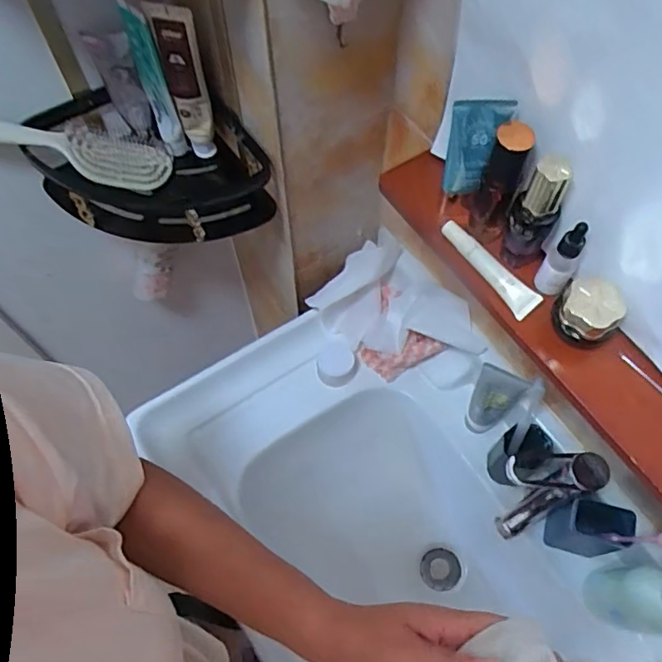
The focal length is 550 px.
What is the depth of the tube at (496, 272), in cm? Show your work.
Endpoints: (444, 223), (532, 312)
True size ≈ 12.1 cm
Apparent size = √((532 - 444)² + (312 - 223)²) = 125 px
Depth = focal length · true size / apparent size = 550 · 12.1 / 125 = 53.2 cm
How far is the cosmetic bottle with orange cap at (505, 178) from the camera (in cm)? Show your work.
Endpoints: (522, 122), (478, 236)
True size ≈ 11.3 cm
Apparent size = √((522 - 478)² + (236 - 122)²) = 122 px
Depth = focal length · true size / apparent size = 550 · 11.3 / 122 = 50.9 cm
